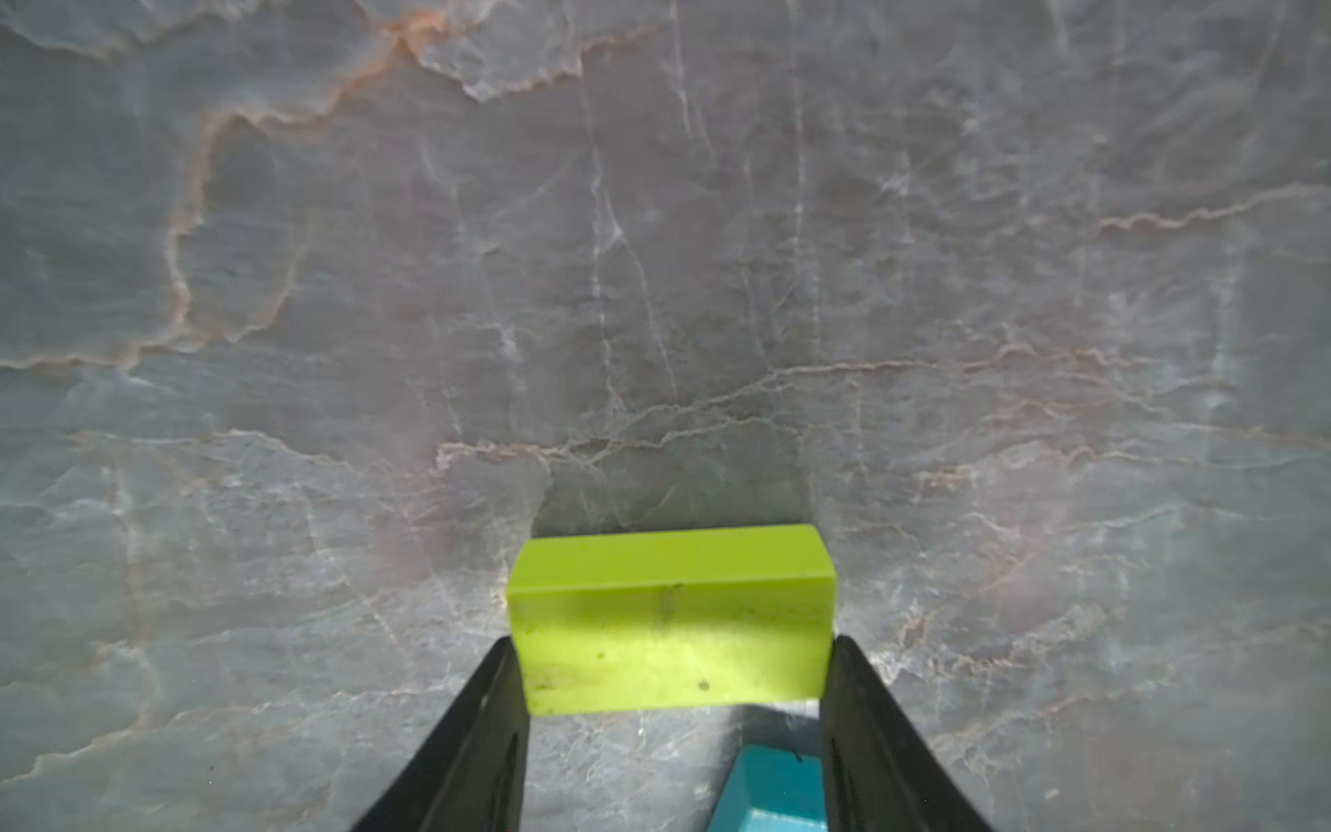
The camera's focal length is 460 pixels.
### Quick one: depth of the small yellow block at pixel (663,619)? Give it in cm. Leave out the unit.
8.7

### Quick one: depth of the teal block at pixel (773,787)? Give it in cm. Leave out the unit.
10.7

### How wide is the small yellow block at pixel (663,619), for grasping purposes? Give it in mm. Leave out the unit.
33

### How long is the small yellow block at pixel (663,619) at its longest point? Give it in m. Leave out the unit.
0.060

